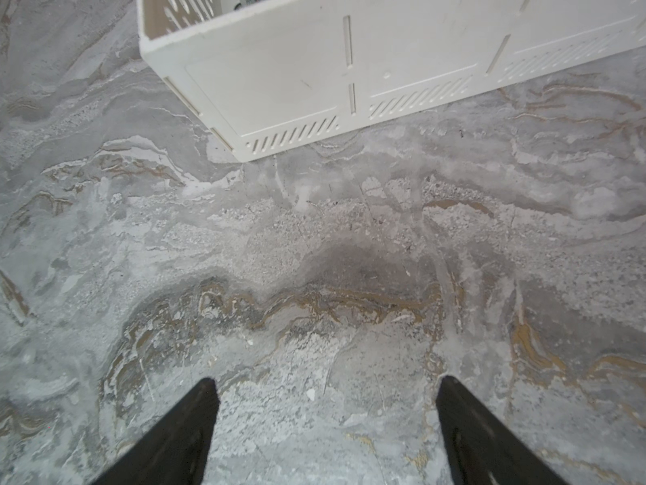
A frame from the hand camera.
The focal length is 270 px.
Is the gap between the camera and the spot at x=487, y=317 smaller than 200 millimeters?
yes
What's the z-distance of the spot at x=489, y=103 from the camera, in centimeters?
17.1 centimeters
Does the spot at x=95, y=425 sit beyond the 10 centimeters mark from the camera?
yes
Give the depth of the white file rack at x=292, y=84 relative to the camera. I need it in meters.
0.136 meters
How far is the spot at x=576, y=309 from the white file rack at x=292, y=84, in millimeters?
187 millimeters
